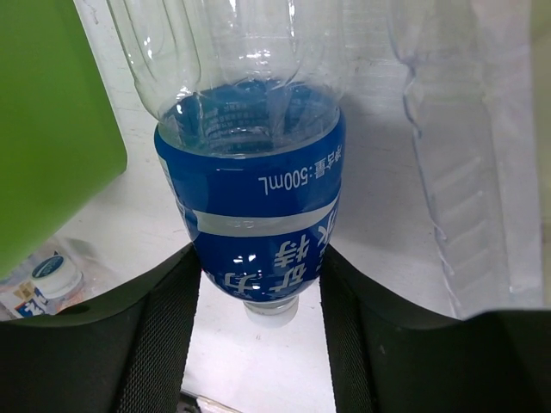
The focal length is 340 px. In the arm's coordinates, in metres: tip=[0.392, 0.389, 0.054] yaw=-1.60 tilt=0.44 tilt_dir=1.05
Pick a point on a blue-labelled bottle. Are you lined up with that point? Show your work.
Blue-labelled bottle: at (239, 146)
Where the gripper would land: (261, 249)
Error right in the image ≈ 0.000 m
Error up in the image ≈ 0.057 m
Image right, in the arm's axes = (cos(yaw), sin(yaw)) = (cos(-1.60), sin(-1.60)) = (-0.029, -1.000)
Image up, in the arm's axes = (-sin(yaw), cos(yaw)) = (1.000, -0.029)
Move = error right × image right + error up × image up = 0.000 × (-0.029, -1.000) + 0.057 × (1.000, -0.029) = (0.057, -0.002) m
Goal = tip + move = (0.392, 0.389) + (0.057, -0.002) = (0.449, 0.387) m
Distance to move = √(0.057² + (-0.002)²) = 0.057 m
Lined up (within 0.02 m)? 0.057 ≥ 0.02, so no
